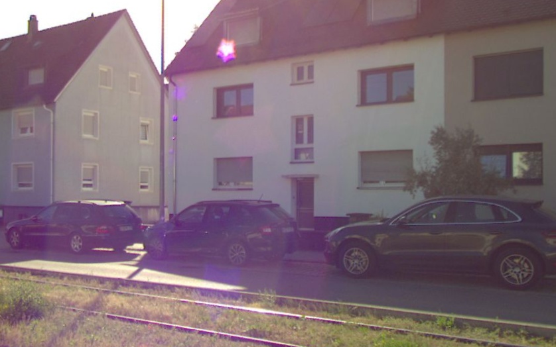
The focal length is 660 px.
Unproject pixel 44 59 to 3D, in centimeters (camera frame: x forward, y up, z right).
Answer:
(3545, 626, -1300)

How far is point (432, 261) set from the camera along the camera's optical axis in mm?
12823

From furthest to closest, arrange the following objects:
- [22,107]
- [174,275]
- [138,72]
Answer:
[138,72] > [22,107] > [174,275]

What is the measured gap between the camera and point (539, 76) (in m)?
21.4

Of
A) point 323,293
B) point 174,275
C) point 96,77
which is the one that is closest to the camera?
point 323,293

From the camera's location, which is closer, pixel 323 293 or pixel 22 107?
pixel 323 293

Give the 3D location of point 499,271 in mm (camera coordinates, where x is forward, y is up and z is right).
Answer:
(12229, -1642, 3721)

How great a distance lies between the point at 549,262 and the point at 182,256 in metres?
8.17

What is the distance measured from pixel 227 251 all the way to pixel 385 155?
32.9 ft

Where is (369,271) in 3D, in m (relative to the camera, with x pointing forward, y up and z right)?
(13.23, -1.83, 1.69)

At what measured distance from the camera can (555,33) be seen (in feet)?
68.9

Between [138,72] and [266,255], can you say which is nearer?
[266,255]

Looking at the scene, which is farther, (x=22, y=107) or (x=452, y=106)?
(x=22, y=107)

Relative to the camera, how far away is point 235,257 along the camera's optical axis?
14990mm

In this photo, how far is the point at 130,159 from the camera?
37079 mm

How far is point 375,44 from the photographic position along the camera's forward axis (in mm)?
23670

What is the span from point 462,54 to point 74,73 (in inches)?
766

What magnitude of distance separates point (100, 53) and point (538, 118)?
22.6 m

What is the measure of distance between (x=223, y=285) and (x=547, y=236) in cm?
543

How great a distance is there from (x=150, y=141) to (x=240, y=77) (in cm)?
1393

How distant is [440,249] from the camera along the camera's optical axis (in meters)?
12.7

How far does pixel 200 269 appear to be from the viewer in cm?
1523

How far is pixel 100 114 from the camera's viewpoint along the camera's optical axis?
35.0 meters
